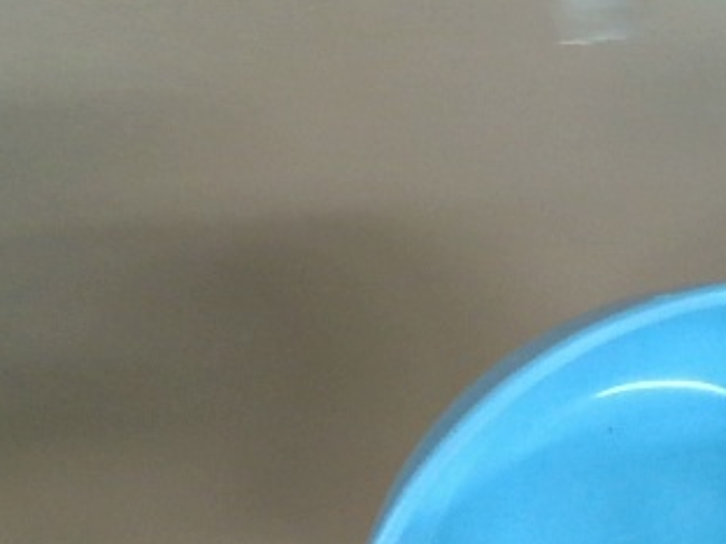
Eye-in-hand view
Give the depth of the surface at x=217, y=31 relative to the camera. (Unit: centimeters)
32.2 centimeters.
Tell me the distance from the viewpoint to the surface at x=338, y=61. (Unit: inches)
12.8 inches.
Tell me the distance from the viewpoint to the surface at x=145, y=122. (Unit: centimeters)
33.0 centimeters.
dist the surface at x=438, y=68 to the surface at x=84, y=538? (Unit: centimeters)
23.7 centimeters.
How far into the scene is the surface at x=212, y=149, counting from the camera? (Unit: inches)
13.1 inches.
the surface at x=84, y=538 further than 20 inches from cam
No.
